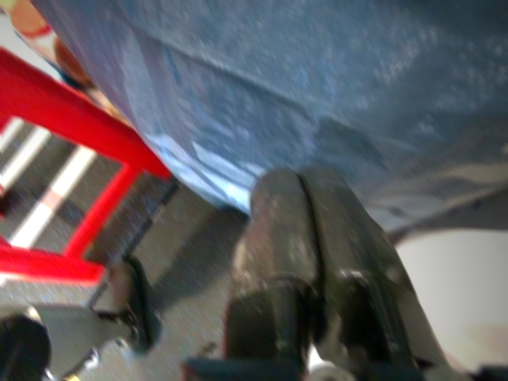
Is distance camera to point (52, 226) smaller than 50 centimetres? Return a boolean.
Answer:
False
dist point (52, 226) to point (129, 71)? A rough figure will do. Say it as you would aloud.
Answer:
Sixty-four centimetres
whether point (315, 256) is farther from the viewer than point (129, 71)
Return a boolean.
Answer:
False
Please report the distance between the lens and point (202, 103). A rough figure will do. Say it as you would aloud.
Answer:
Twenty-four centimetres
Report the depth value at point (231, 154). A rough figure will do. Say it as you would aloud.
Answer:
Twenty-nine centimetres
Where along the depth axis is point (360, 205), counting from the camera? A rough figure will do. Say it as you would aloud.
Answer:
Seven centimetres
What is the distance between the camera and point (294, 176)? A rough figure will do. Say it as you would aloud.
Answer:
Eight centimetres
